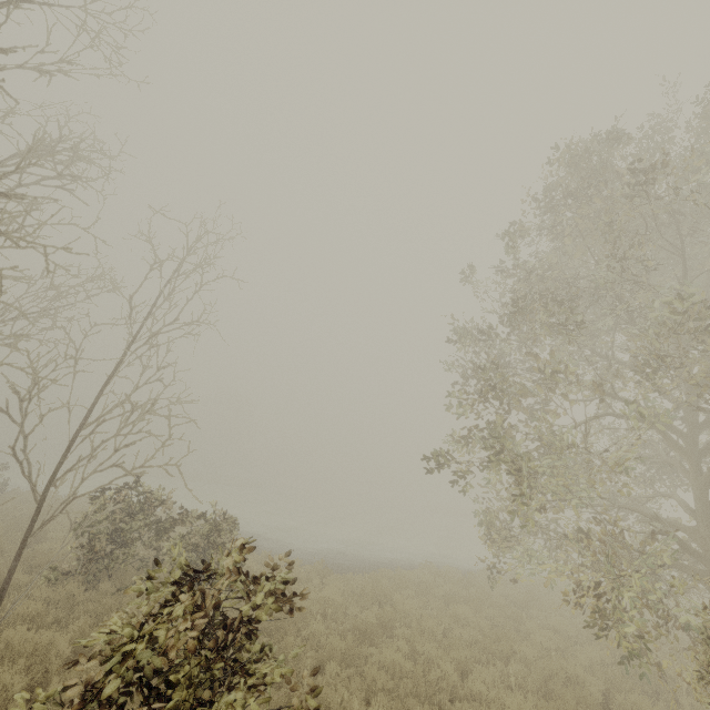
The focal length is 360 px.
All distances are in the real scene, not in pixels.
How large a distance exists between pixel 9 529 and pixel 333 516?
2838 centimetres

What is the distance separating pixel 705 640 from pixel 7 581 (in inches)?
429

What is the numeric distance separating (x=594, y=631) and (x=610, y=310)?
9299 mm

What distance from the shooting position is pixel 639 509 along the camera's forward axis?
9750 mm

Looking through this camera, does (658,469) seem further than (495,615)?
Yes

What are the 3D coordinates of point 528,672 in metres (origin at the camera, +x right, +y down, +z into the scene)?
(3.62, 6.63, 7.41)

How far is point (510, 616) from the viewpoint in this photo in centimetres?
1108

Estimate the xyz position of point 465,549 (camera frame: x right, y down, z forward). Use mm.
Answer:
(8293, 14628, 26672)

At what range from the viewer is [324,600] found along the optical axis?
10188mm

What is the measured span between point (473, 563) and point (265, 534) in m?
12.4

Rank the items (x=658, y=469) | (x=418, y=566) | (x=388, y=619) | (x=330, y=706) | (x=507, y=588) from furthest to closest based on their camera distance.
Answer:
(x=418, y=566) → (x=507, y=588) → (x=658, y=469) → (x=388, y=619) → (x=330, y=706)

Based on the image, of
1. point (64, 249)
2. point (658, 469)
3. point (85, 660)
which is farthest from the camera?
point (658, 469)

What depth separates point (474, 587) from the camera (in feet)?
45.1

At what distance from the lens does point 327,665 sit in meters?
6.57

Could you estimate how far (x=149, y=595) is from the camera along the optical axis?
3.31m

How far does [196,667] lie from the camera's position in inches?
118

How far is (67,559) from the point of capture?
35.0 feet

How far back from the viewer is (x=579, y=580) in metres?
7.59

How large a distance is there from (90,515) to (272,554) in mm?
9956

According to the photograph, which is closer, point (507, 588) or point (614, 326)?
point (614, 326)

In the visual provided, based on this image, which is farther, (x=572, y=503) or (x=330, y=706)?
(x=572, y=503)
